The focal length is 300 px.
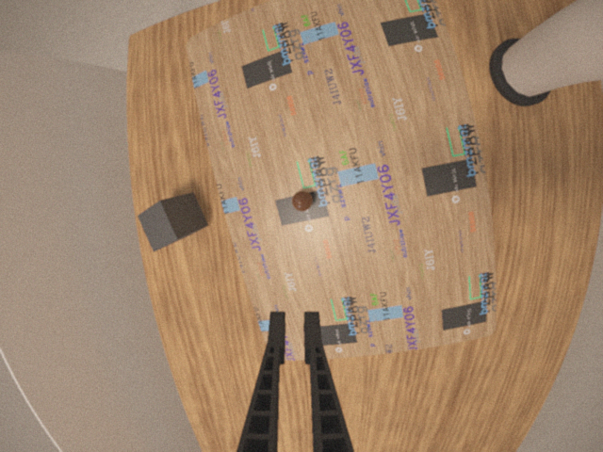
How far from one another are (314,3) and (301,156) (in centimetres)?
22.0

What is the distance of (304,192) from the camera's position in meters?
0.381

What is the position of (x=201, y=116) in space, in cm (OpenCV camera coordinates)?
(-14.9, -16.3, 41.3)

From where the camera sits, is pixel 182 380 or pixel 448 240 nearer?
pixel 448 240

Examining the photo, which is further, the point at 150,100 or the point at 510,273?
the point at 150,100

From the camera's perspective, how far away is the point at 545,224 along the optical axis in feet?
1.046

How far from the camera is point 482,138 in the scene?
1.057ft

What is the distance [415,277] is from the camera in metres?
0.386

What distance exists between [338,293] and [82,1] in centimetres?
237.6

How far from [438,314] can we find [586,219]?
268 mm

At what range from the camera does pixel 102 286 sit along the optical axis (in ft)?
1.969

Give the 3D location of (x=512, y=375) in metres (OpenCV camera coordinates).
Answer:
(0.351, 0.249, 0.375)

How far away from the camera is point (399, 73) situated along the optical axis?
13.04 inches

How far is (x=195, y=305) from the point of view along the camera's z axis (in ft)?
1.633

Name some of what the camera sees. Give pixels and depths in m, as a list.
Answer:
- block [171,220]: 0.378 m
- ball [301,201]: 0.376 m

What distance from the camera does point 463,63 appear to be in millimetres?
306

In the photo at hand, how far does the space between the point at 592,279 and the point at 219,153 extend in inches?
61.21

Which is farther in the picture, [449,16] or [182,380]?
[182,380]
